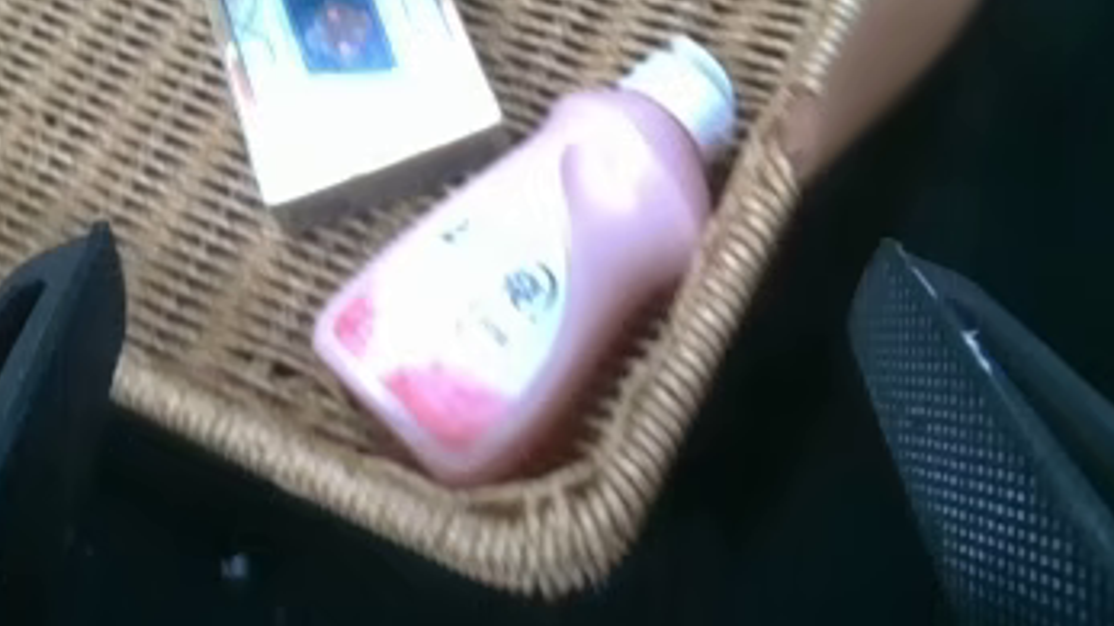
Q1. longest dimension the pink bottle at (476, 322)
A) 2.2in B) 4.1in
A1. B

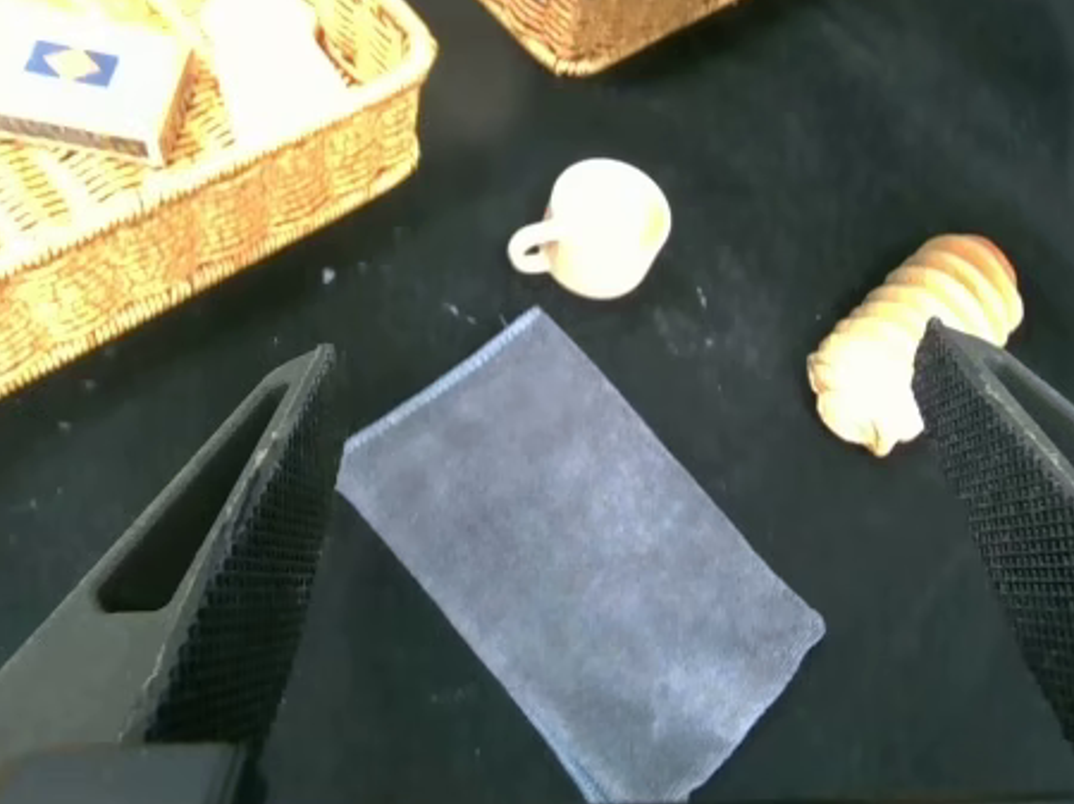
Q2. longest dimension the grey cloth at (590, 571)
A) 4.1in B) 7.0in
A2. B

